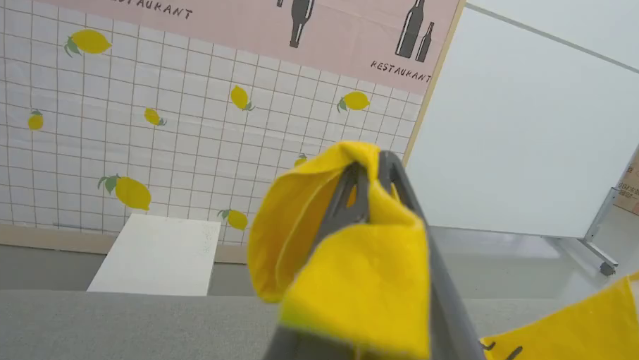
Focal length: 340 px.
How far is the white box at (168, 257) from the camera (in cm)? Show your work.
Actual span ≈ 22.4 cm
Edge pixels: (108, 251), (213, 262)
Apparent span = √((213 − 108)² + (262 − 251)²) = 106 px
Depth = focal length × actual span ÷ apparent span = 340 × 22.4 ÷ 106 = 71.8 cm
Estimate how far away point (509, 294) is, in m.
1.232
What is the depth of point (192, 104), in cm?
78.9
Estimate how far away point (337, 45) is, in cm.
82.2
